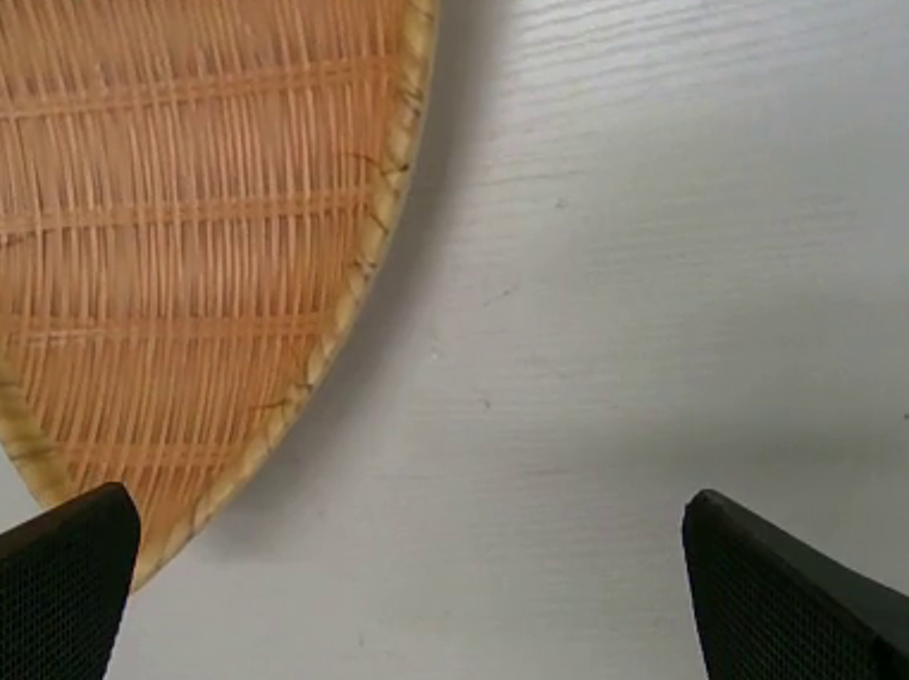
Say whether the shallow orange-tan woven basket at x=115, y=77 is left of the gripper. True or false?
True.

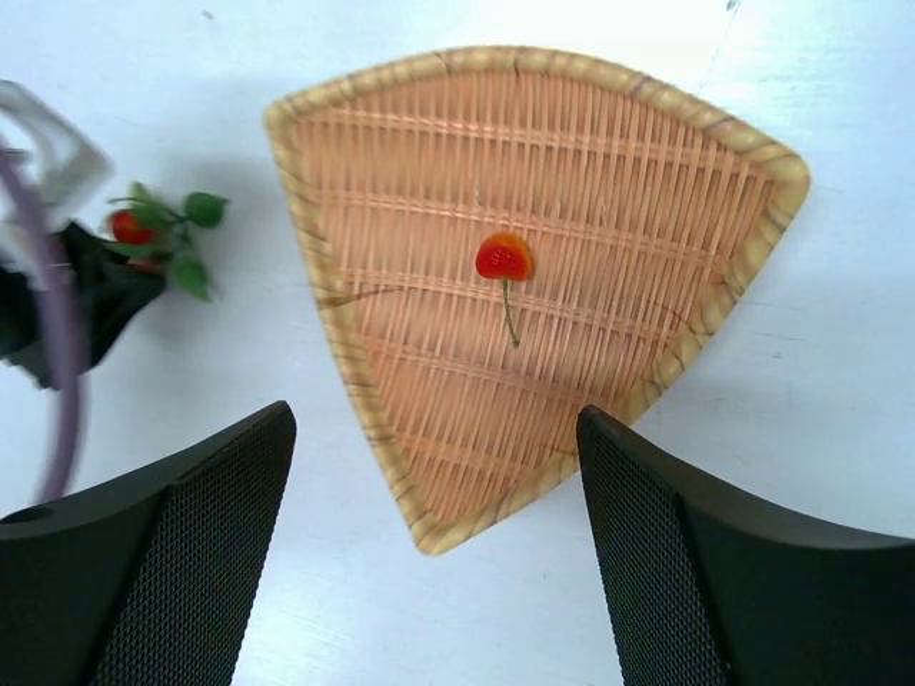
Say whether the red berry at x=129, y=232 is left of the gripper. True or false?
True.

